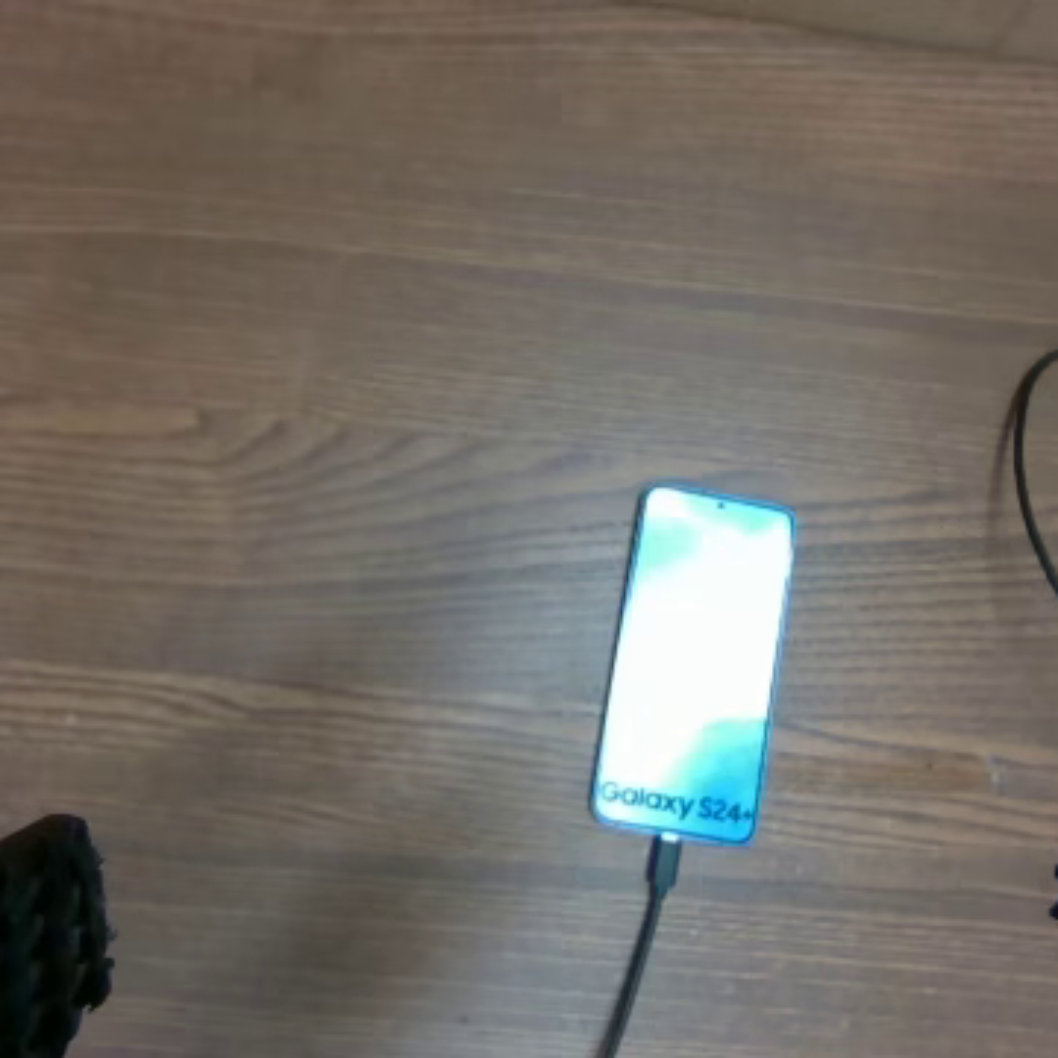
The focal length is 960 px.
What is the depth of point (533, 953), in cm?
41.9
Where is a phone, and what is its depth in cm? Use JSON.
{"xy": [683, 762], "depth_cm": 43.3}
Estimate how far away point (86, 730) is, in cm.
41.6
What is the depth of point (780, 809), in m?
0.442
